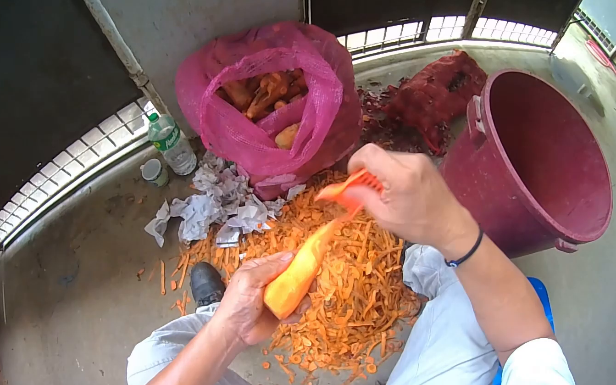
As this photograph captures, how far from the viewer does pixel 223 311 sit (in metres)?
0.285

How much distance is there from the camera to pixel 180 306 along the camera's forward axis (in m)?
0.823

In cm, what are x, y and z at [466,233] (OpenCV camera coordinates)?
(16.3, 3.9, 25.5)

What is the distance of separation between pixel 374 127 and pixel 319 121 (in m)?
0.524

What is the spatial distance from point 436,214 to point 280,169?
50.2cm

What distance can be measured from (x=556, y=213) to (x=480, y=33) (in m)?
1.225

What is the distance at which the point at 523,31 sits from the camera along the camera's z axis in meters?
1.263

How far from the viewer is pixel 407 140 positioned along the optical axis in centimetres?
104.2

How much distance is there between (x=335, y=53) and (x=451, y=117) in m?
0.582

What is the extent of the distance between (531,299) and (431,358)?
0.177 m

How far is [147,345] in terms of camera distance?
0.339 metres

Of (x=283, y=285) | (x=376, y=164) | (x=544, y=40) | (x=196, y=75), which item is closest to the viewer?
(x=376, y=164)

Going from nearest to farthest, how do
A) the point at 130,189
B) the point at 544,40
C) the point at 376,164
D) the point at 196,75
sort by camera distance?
the point at 376,164 < the point at 196,75 < the point at 130,189 < the point at 544,40

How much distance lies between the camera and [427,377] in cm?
32.5

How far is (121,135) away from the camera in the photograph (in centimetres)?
107.8

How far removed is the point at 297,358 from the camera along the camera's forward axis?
2.462ft

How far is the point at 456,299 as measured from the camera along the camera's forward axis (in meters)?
0.340

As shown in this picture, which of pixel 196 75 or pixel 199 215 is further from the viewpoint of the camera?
pixel 199 215

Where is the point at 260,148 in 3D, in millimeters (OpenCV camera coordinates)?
(-110, -101, 643)

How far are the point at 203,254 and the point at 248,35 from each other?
704 mm

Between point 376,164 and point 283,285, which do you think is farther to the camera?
point 283,285

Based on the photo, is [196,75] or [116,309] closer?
[196,75]

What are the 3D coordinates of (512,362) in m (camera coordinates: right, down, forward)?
(0.243, 0.195, 0.222)
